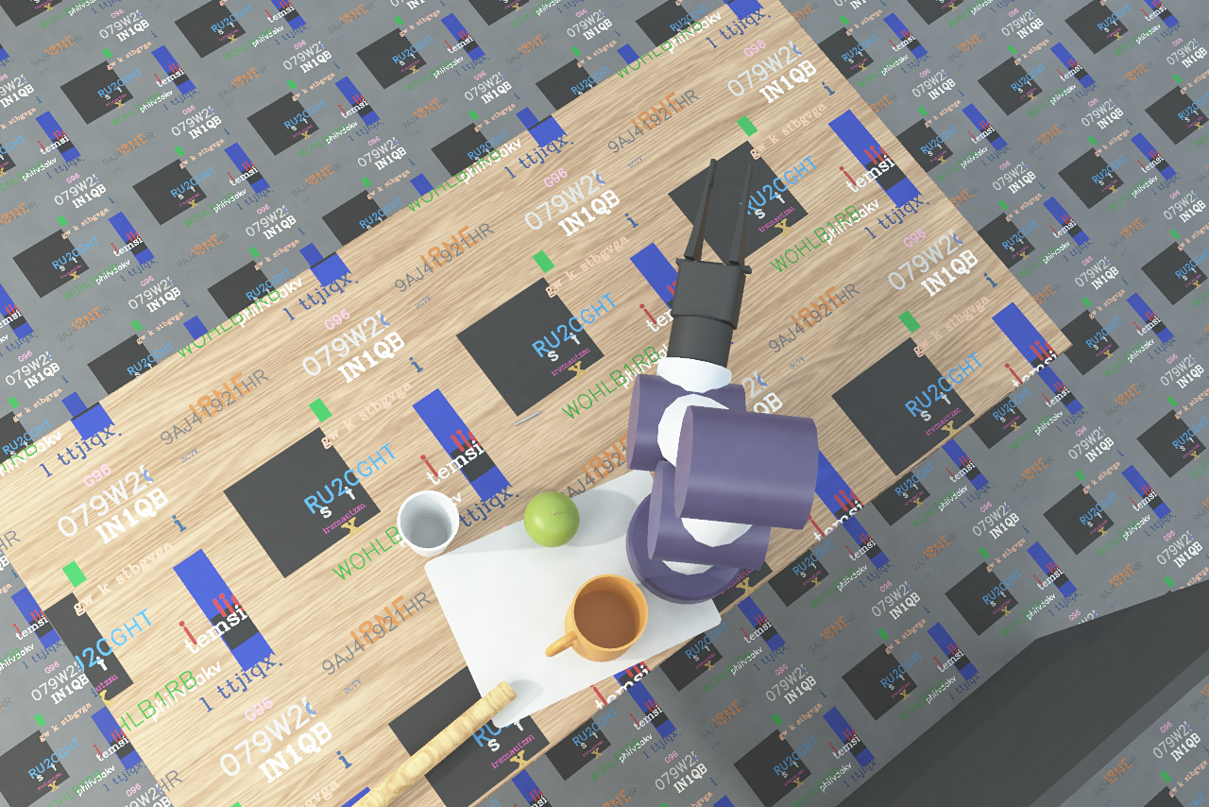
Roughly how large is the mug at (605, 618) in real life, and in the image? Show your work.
True size ≈ 10.1 cm
Edges: (585, 658), (627, 579)
Size in pixels = sqrt((627 - 585)^2 + (658 - 579)^2) = 89 px
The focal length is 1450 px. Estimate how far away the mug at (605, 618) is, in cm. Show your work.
Distance = focal length * true size / size in pixels = 1450 * 10.1 / 89 = 164.6 cm
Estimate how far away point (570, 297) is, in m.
1.822
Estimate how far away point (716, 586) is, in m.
1.699
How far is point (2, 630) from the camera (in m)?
2.354
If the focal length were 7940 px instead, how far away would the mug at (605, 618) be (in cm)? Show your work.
Distance = focal length * true size / size in pixels = 7940 * 10.1 / 89 = 901.1 cm
